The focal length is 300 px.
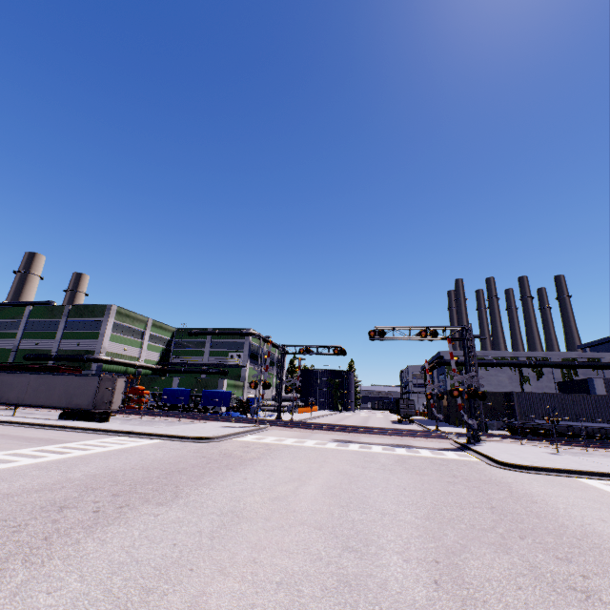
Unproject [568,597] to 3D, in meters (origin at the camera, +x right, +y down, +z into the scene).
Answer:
(3.93, 4.35, 4.54)

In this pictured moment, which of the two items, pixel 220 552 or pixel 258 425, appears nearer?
pixel 220 552

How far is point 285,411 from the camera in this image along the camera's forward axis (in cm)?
5888

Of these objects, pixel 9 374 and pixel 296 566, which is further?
pixel 9 374

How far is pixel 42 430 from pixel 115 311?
31.5 m

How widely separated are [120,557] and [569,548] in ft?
27.9

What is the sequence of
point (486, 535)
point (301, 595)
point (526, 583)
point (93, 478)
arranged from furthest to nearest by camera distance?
1. point (93, 478)
2. point (486, 535)
3. point (526, 583)
4. point (301, 595)

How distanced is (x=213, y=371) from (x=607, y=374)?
58.8 m

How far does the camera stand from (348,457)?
15344 millimetres

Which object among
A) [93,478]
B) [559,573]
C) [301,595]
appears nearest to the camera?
[301,595]

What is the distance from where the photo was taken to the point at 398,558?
5441mm

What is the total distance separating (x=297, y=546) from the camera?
567 cm

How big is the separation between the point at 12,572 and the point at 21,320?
203ft

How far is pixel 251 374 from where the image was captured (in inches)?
2286

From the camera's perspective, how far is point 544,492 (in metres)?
10.5

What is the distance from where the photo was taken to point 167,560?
16.3ft

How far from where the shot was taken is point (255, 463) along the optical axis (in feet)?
41.5

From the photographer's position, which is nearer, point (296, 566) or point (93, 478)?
point (296, 566)

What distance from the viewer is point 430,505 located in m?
8.43

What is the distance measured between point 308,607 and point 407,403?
45.7 metres

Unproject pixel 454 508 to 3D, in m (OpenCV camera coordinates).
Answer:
(4.06, 5.54, 8.30)

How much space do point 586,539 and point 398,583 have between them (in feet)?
17.1

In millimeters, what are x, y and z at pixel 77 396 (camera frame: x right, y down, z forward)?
(-18423, 7454, 24719)
